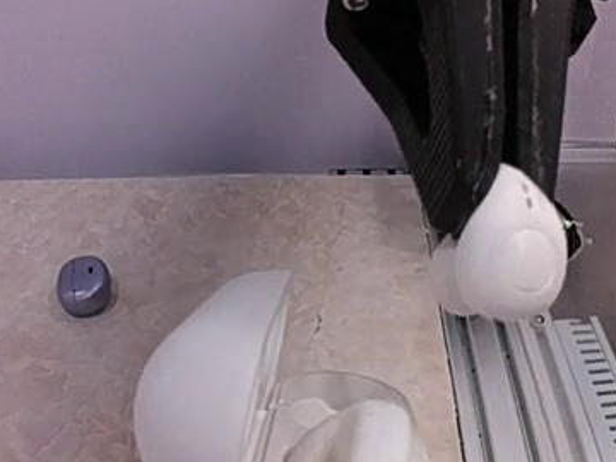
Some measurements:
How far is the spot at pixel (130, 82) from where the picture was taken? No need to be exact. -> 28 inches
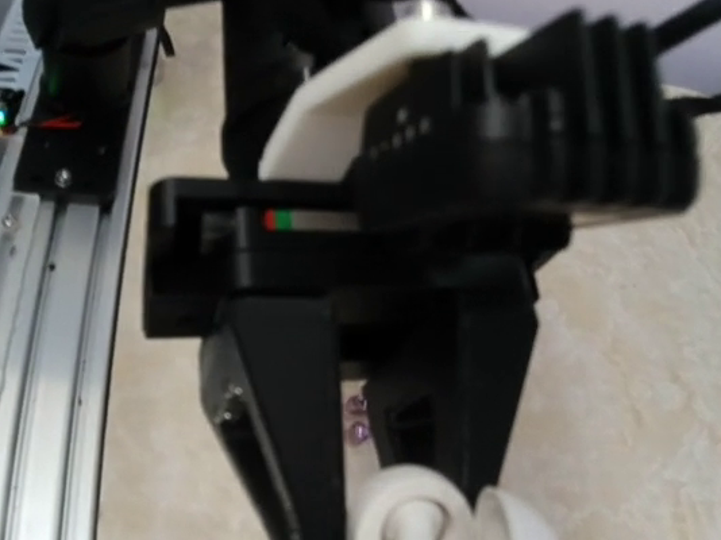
How far is the spot at pixel (276, 50) from where the picture was taken? No need to be exact. -> 7 inches
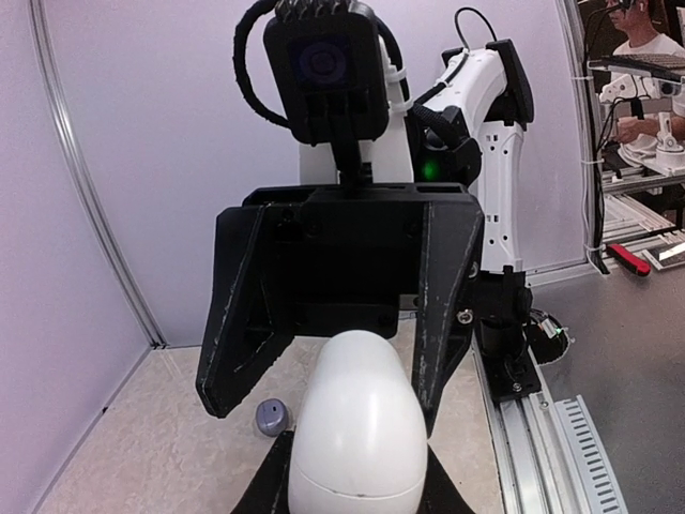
How far is the spot at pixel (308, 79) from where the picture was taken? No need to be exact. -> 4 inches
